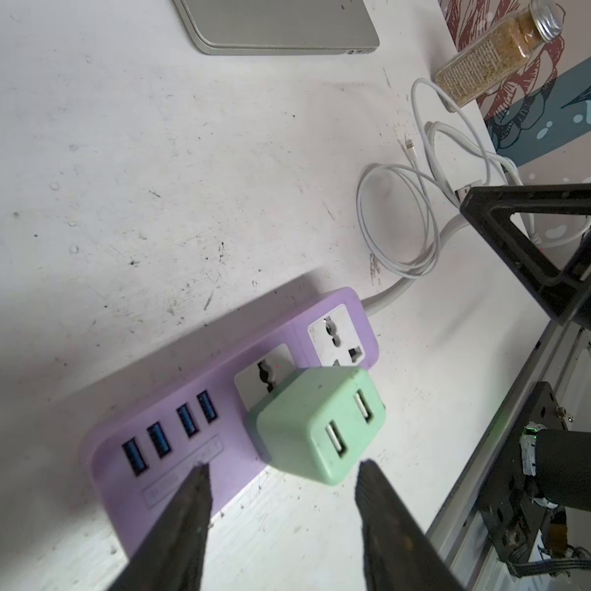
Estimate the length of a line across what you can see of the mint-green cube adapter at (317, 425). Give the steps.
True size ≈ 5.3 cm
Endpoints: (272, 466), (371, 378)
Size in the image = √((371 - 272)² + (466 - 378)²) = 132 px
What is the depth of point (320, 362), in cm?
17.8
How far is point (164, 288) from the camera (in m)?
0.170
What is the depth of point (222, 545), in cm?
16.1
